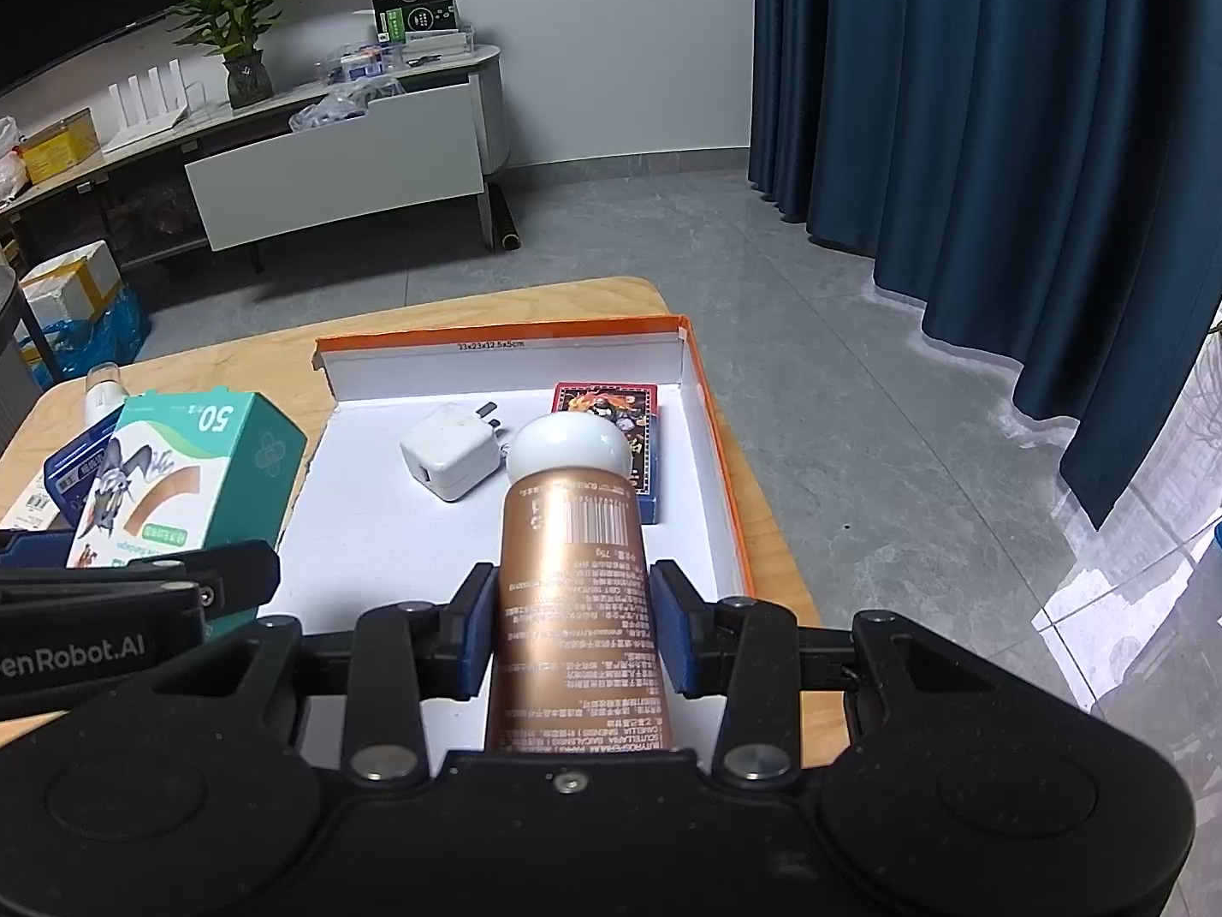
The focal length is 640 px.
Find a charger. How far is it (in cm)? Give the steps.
Location: (449, 451)
Endpoints: (414, 477), (494, 419)
Span in pixels = √((494 − 414)² + (477 − 419)²) = 99 px
True span ≈ 5.2 cm
Distance = focal length × true span ÷ span in pixels = 640 × 5.2 ÷ 99 = 33.6 cm
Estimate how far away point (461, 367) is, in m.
0.386
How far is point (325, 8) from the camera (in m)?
1.272
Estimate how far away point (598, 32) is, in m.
1.437
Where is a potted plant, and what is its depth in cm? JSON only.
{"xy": [226, 10], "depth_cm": 103.2}
